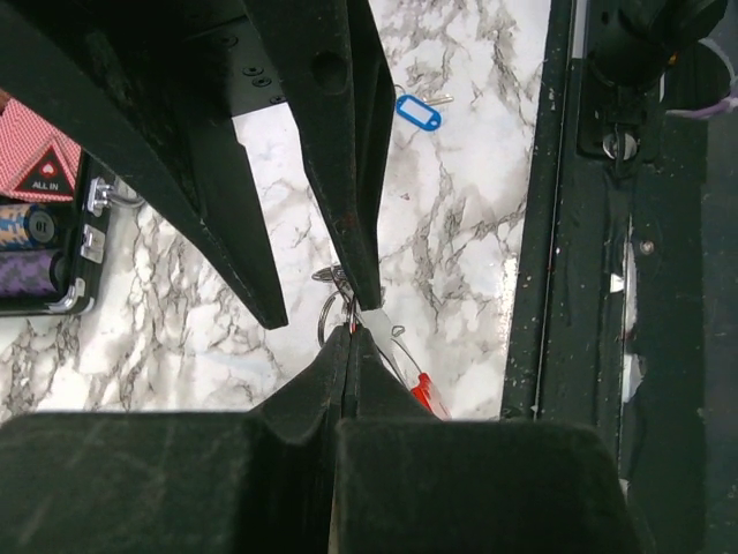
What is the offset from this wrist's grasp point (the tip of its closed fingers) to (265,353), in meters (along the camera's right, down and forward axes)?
(-0.083, 0.041, 0.232)

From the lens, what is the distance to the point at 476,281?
0.39 m

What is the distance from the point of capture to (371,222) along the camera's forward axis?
5.91 inches

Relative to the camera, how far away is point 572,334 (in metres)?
0.38

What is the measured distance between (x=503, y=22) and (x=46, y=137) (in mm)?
462

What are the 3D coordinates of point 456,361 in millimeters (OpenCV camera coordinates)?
(69, 65, 372)

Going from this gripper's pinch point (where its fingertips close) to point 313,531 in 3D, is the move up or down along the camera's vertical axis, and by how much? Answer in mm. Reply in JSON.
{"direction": "down", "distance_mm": 18}

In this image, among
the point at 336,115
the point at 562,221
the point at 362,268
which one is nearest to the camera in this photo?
the point at 336,115

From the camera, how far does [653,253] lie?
1.264 feet

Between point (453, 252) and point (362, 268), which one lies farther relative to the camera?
point (453, 252)

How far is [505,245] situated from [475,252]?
0.03 metres

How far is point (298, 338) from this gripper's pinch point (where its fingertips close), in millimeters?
242

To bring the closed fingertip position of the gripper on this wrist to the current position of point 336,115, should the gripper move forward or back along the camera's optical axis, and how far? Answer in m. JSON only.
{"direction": "back", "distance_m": 0.043}

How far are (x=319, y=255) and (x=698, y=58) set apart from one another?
41.8cm

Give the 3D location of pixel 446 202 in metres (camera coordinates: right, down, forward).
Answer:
(0.068, -0.073, 0.411)

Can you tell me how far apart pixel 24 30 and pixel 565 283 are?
38.6cm

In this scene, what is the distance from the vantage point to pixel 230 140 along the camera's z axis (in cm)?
15.2

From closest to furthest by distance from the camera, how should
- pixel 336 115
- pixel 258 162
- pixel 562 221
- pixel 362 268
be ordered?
pixel 336 115 → pixel 362 268 → pixel 562 221 → pixel 258 162

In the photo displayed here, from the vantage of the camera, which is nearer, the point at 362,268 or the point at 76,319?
the point at 362,268

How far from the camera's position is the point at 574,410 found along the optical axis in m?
0.36

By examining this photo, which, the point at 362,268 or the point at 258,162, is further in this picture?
the point at 258,162

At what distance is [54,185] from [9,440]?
1.560 feet

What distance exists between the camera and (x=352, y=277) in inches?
5.59

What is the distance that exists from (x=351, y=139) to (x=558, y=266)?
1.074 ft

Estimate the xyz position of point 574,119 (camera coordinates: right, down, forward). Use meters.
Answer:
(0.194, -0.156, 0.430)

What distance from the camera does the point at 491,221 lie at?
0.40m

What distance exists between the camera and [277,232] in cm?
41.1
